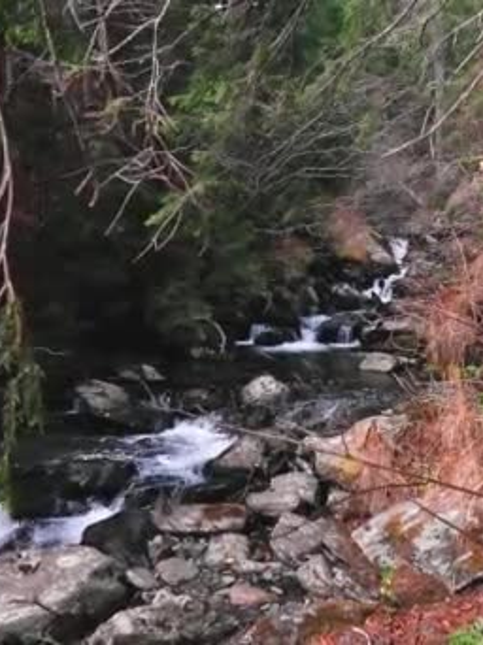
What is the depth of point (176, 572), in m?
5.500
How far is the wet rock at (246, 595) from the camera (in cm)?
505.1
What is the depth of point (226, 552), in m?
5.729
